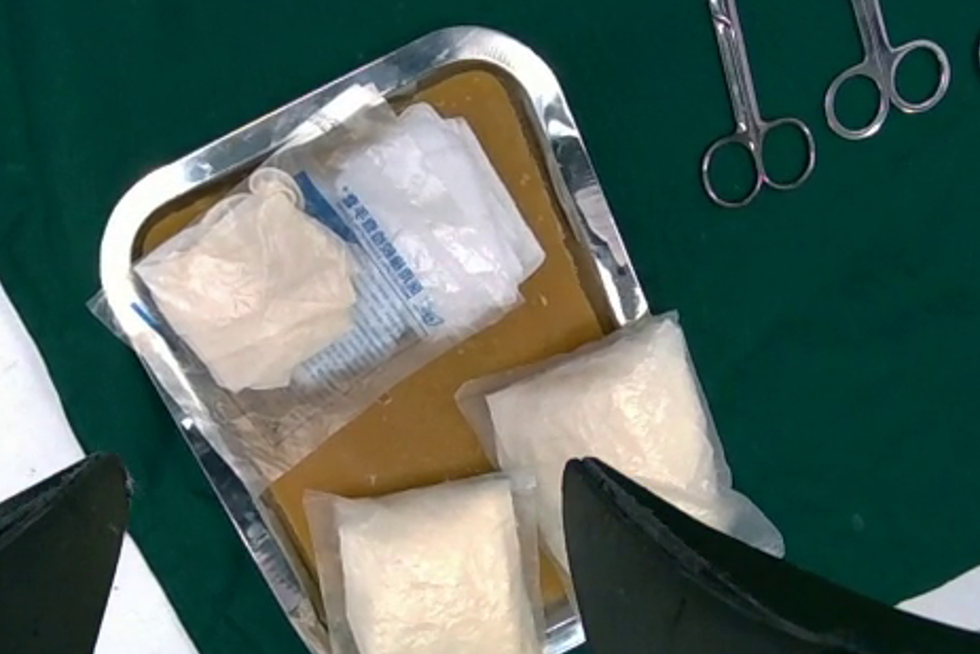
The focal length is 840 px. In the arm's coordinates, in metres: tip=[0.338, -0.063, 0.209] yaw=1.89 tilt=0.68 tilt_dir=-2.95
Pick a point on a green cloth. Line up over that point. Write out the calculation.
Green cloth: at (66, 24)
Spot straight below the gripper: (323, 327)
Offset right in the picture: about -0.092 m
Offset up in the picture: about 0.110 m
Picture right, in the arm's axes = (cos(yaw), sin(yaw)) = (cos(1.89), sin(1.89)) = (-0.314, 0.949)
Picture up, in the arm's axes = (-sin(yaw), cos(yaw)) = (-0.949, -0.314)
Move = offset right * picture right + offset up * picture up = -0.092 * (-0.314, 0.949) + 0.110 * (-0.949, -0.314) = (-0.076, -0.122) m
New position = tip + move = (0.338, -0.063) + (-0.076, -0.122) = (0.262, -0.185) m
Distance to move = sqrt((-0.076)^2 + (-0.122)^2) = 0.144 m
Lined up before moving (within 0.02 m)? 0.144 >= 0.02, so no
